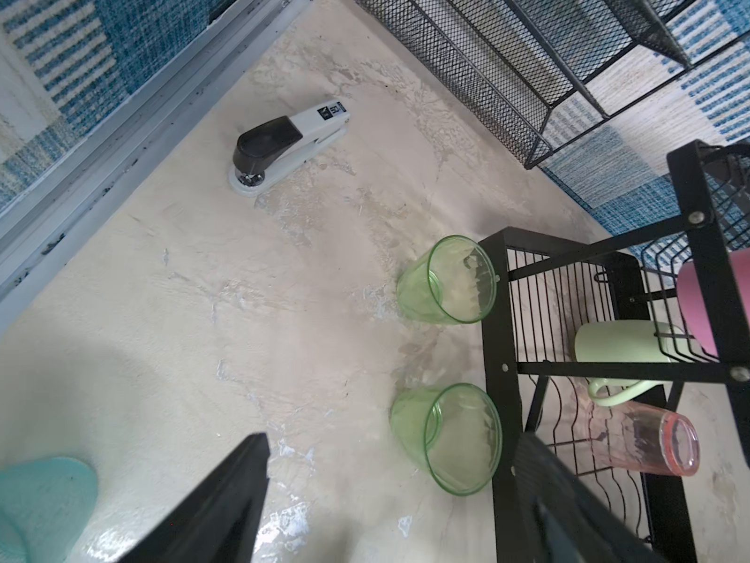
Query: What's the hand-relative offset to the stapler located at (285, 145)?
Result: 0.104 m to the left; 0.054 m up; 0.257 m forward
